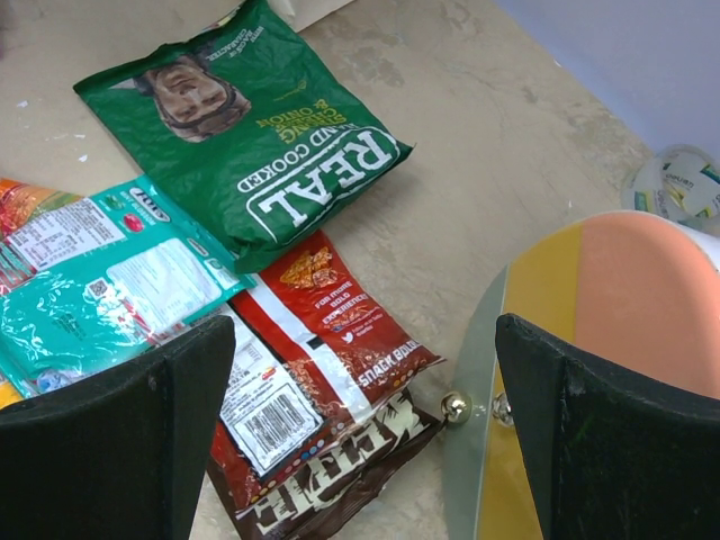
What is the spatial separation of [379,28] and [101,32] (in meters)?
0.276

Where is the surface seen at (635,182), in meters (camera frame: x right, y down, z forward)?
(0.289, -0.100, 0.472)

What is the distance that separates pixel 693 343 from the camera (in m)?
0.162

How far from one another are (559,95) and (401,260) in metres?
0.293

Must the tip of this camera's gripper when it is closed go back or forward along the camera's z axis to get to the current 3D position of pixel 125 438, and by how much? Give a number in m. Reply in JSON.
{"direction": "back", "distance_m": 0.067}

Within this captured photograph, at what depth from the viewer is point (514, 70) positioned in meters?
0.506

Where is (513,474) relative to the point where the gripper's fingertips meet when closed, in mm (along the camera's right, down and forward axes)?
(83, 96, 98)

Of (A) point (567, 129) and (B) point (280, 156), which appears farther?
(A) point (567, 129)

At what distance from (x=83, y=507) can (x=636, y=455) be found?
9.2 centimetres

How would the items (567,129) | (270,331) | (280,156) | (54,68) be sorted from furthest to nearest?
(567,129) > (54,68) > (280,156) > (270,331)

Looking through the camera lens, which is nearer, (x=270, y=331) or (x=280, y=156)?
(x=270, y=331)

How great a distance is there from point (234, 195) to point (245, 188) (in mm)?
10

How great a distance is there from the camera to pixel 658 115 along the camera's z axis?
498mm

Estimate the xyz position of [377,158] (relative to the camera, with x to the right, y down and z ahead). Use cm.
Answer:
(0.8, -10.1, 37.9)

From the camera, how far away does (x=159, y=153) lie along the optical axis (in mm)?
375

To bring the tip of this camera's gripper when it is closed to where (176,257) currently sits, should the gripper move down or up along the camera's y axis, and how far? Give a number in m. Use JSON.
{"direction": "up", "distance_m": 0.030}

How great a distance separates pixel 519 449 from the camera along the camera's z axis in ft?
0.813

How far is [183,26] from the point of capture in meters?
0.431

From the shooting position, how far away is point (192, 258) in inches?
13.40

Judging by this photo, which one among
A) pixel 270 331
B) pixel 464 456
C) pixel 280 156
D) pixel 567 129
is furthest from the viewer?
pixel 567 129

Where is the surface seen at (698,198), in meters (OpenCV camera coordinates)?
(0.364, -0.085, 0.480)

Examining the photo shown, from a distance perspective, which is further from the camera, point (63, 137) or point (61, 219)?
point (63, 137)

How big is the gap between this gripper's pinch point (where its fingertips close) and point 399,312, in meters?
0.248

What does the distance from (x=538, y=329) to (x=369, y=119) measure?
0.320 meters

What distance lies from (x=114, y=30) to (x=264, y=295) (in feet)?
0.980

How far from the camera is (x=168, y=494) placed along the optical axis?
10.1 cm

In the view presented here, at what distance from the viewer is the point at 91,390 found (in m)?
0.084
